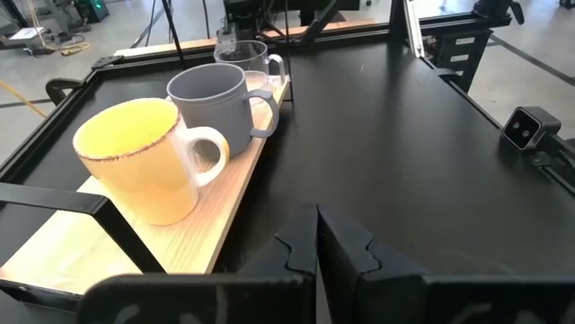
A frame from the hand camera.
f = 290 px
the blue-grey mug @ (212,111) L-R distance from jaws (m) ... left 0.090
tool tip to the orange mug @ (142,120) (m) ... 0.222
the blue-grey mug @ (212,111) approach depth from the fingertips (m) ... 0.201
